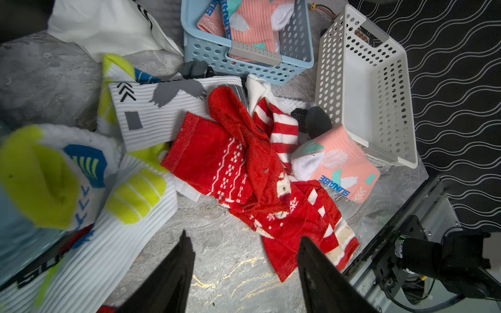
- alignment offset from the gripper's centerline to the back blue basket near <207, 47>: left: 55 millimeters; up: 95 millimeters
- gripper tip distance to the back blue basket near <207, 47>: 248 millimeters
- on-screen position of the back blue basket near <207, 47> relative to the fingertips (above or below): above
